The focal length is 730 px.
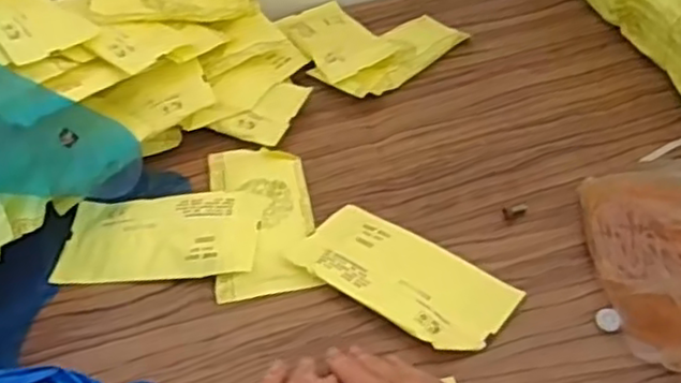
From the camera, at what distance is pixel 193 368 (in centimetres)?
53.6

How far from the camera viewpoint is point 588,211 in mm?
571

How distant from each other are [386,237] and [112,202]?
253 mm

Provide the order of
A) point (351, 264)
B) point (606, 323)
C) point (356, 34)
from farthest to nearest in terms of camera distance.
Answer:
point (356, 34) → point (351, 264) → point (606, 323)

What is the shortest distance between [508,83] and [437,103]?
79 millimetres

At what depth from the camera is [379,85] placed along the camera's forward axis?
73.1 centimetres

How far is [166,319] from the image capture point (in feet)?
1.866

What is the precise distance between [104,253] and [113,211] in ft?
0.155

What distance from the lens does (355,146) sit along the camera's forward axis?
0.684 meters

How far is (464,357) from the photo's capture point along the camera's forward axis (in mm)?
510

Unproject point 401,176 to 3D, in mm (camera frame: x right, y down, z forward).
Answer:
(56, -14, 658)

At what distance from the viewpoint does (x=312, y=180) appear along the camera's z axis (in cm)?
66.7

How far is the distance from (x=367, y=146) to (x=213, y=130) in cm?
15.2

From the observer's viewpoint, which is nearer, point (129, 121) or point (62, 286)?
point (62, 286)

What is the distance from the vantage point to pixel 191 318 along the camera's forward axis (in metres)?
0.564

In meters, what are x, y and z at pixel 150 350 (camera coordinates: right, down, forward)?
(-0.142, 0.119, 0.551)

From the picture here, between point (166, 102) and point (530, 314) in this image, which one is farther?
point (166, 102)

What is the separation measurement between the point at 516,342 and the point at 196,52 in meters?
0.412

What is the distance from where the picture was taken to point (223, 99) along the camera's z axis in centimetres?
72.7

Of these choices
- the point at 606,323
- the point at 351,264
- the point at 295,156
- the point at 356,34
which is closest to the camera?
the point at 606,323

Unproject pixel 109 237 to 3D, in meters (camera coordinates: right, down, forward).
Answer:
(-0.197, 0.039, 0.629)

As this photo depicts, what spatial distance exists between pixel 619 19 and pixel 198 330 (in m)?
0.535
